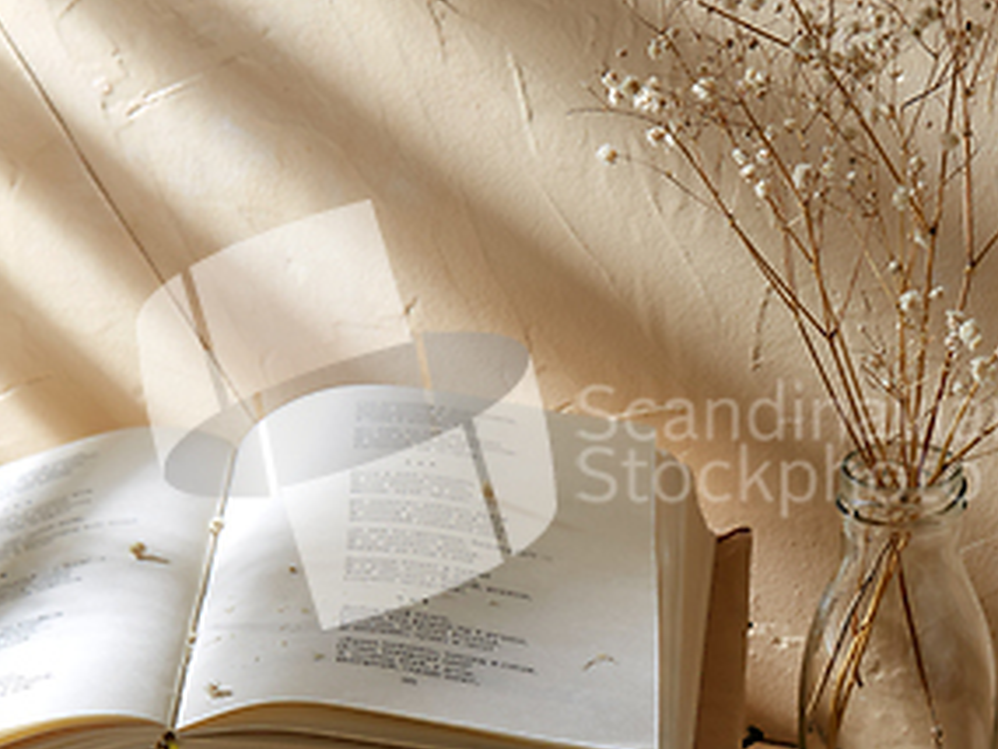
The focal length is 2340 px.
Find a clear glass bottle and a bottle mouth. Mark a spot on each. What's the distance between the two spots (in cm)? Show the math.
Clear glass bottle: at (898, 743), depth ≈ 66.3 cm
Bottle mouth: at (898, 488), depth ≈ 63.3 cm
Gap across the image ≈ 7.4 cm
Depth gap = 66.3 − 63.3 = 3.0 cm
Total distance = √(gap across the image² + depth gap²) = √(7.4² + 3.0²) = 8.0 cm
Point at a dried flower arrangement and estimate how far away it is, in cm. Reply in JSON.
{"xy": [859, 82], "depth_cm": 70.1}
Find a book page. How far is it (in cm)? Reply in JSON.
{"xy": [442, 621], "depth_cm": 64.8}
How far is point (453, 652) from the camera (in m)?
0.64
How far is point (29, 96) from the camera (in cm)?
87.7
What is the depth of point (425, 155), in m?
0.80
